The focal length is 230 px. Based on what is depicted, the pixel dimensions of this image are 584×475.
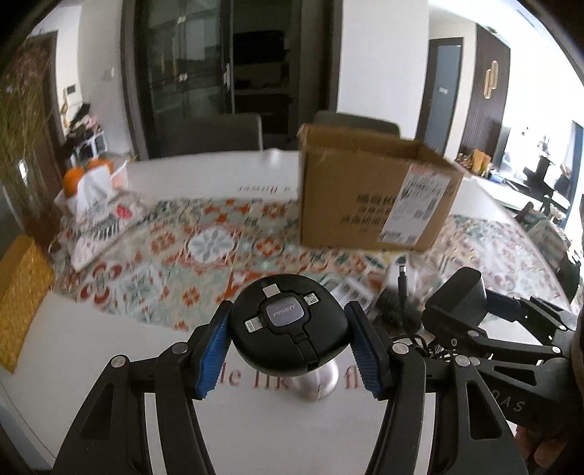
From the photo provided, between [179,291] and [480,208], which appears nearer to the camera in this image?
[179,291]

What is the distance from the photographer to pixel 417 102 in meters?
1.12

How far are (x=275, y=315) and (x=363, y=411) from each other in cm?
17.2

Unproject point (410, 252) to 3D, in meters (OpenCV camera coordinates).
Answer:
(0.202, 0.006, 0.339)

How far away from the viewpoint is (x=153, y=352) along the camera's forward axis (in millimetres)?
209

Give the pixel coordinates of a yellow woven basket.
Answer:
(18, 292)

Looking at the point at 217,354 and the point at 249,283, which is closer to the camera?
the point at 217,354

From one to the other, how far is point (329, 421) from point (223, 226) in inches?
13.03

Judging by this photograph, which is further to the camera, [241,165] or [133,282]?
[241,165]

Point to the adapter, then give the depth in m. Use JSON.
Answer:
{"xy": [460, 303], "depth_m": 0.120}

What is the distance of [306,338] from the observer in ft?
0.30

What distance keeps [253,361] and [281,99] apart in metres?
3.44

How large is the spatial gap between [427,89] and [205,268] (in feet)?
13.13

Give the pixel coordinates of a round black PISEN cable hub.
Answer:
(288, 325)

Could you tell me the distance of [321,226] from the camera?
0.30m

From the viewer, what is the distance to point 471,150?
6.236 feet

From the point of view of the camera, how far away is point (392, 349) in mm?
72

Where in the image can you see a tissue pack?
(91, 194)

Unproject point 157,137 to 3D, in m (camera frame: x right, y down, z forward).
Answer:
(-1.084, -0.911, 1.441)

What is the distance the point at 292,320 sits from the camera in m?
0.10

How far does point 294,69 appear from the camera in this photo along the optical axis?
1.25 metres
